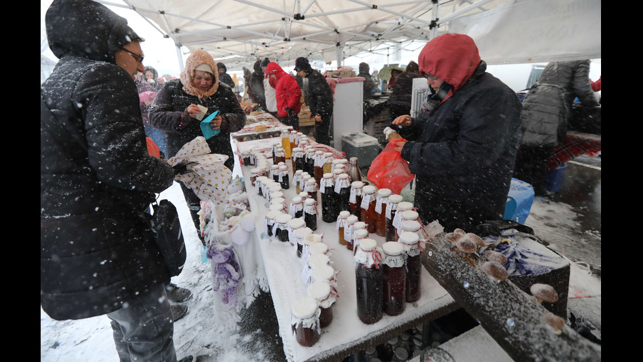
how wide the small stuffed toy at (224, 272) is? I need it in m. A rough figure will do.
0.14 meters

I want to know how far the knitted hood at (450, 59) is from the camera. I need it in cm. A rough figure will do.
130 centimeters

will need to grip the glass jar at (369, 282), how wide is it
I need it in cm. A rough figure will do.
7 centimeters

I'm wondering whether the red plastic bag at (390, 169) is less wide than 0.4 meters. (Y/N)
Y

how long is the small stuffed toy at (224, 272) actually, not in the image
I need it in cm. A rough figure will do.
32 centimeters

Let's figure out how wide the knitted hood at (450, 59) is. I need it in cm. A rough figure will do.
26 centimeters

